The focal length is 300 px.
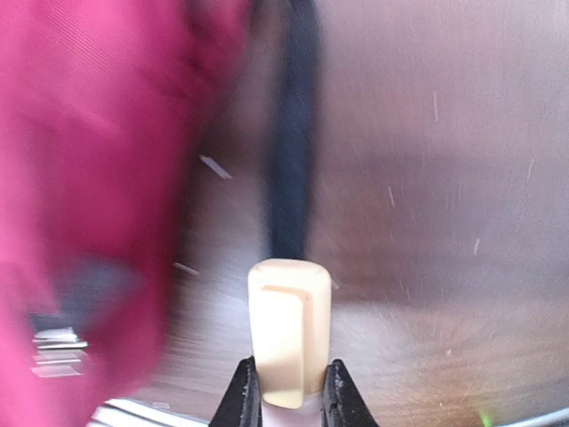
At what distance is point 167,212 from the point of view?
172mm

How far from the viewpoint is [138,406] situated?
193mm

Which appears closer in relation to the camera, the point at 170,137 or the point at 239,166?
the point at 170,137

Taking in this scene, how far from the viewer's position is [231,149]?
179mm

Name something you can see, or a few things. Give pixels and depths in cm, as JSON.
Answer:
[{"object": "black strap", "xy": [292, 142], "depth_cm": 17.4}, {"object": "cream cap", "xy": [288, 325], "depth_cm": 7.8}]

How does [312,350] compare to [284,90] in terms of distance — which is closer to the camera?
[312,350]

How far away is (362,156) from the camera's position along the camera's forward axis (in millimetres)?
168

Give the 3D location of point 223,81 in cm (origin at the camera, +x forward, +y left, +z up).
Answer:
(17.9, 4.2, 8.4)

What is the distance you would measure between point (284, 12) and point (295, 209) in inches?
5.26

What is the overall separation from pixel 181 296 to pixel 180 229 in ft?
0.15

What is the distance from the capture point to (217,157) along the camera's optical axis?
18.0cm

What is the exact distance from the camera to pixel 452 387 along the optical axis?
0.16 meters

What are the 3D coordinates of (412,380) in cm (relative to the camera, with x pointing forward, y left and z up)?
(16.5, -8.1, -11.0)

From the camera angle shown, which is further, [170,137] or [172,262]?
[172,262]

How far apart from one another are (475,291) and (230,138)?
0.18m

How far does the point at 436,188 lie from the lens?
16.3cm

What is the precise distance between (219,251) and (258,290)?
10.5 centimetres

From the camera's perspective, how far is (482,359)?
158mm
